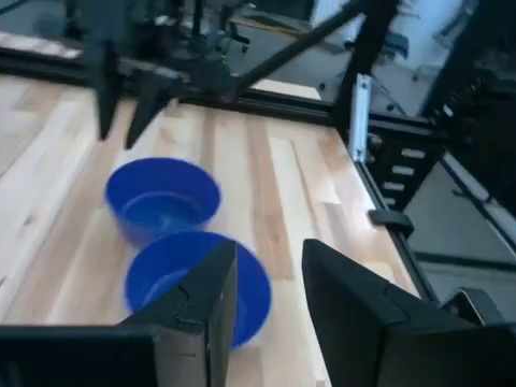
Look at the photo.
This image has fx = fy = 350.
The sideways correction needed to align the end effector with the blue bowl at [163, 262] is 83 mm left.
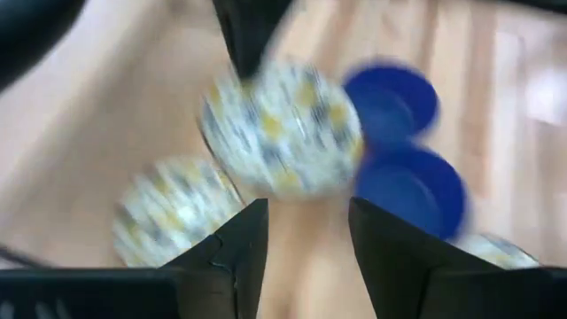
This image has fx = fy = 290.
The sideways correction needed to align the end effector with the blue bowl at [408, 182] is 139 mm right.
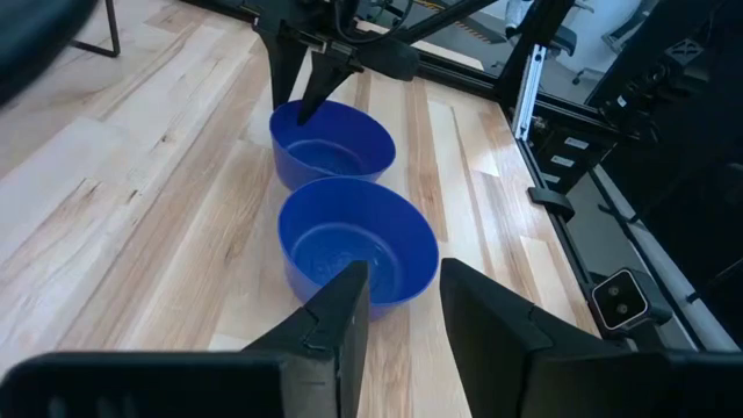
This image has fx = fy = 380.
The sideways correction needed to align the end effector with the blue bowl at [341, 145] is 47 mm left.
